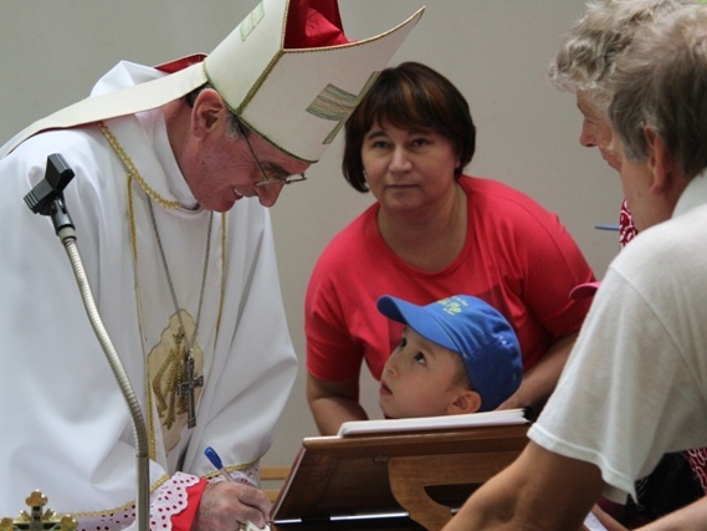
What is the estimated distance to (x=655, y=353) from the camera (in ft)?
8.97

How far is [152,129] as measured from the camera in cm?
533

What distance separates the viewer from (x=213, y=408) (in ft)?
18.2

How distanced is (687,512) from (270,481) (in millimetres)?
4848

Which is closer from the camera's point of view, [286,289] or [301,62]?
[301,62]

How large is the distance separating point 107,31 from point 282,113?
339cm

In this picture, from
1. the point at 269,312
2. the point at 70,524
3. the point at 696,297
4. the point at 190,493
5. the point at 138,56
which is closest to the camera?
the point at 696,297

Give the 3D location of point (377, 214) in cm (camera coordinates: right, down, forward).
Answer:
(8, -17, 683)

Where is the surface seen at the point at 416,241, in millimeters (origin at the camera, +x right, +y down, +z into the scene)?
(202, -75, 6665)

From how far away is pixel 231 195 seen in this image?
530 cm

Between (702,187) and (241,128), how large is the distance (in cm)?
241

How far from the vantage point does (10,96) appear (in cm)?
845

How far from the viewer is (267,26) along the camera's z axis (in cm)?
515

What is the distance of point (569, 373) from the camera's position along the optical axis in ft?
9.39

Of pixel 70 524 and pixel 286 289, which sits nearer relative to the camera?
pixel 70 524

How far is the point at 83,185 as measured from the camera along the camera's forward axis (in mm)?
4955

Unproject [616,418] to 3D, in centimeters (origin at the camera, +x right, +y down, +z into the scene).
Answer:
(35, 20, 277)

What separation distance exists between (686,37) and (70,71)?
5758 millimetres

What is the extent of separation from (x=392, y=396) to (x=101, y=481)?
2.89 feet

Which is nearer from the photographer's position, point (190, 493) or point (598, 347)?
point (598, 347)

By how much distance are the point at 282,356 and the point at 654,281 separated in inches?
122

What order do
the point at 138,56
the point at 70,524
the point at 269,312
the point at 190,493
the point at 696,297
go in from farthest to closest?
1. the point at 138,56
2. the point at 269,312
3. the point at 190,493
4. the point at 70,524
5. the point at 696,297

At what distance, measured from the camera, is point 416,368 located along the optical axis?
5.12 metres
